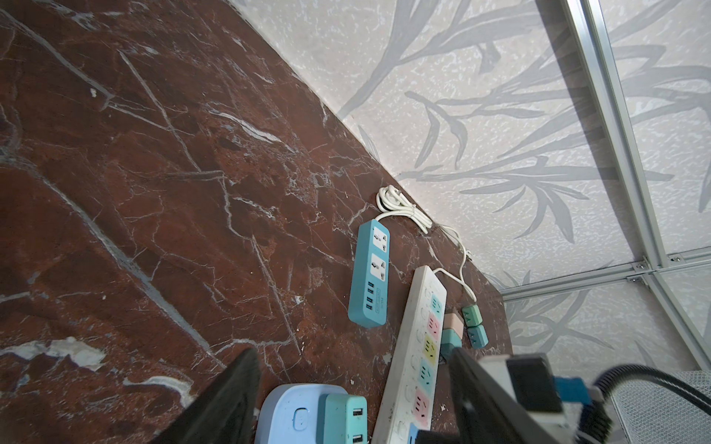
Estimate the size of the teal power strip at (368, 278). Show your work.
Physical size ≈ 15.9 cm
Opposite edges: (366, 327), (371, 220)
Size in the image = √((371 - 366)² + (327 - 220)²) = 107 px
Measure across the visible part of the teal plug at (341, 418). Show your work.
Physical size ≈ 4.0 cm
Opposite edges: (324, 418), (366, 418)
Size in the image = 366 - 324 = 42 px
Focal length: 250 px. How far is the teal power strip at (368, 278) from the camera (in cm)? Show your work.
Distance from the camera = focal length × physical size / size in the image = 250 × 15.9 / 107 = 37.1 cm
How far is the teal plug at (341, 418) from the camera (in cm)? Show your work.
Distance from the camera = focal length × physical size / size in the image = 250 × 4.0 / 42 = 23.8 cm
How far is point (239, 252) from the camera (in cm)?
28.0
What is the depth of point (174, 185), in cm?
25.8
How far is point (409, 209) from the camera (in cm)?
54.4
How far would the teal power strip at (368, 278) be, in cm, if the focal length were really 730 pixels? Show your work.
Distance from the camera = focal length × physical size / size in the image = 730 × 15.9 / 107 = 108.5 cm
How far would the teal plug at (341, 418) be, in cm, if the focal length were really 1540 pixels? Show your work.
Distance from the camera = focal length × physical size / size in the image = 1540 × 4.0 / 42 = 146.7 cm
